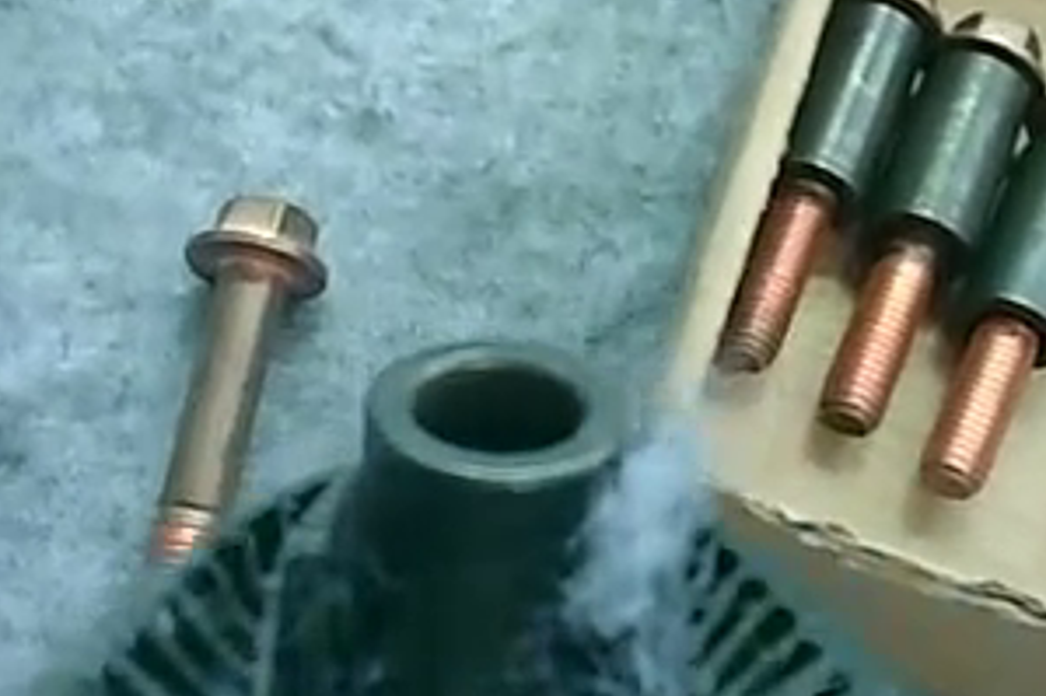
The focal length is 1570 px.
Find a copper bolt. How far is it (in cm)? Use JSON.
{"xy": [1005, 344], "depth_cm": 23.5}
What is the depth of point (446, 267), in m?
0.243
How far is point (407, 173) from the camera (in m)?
0.250
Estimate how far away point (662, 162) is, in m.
0.257
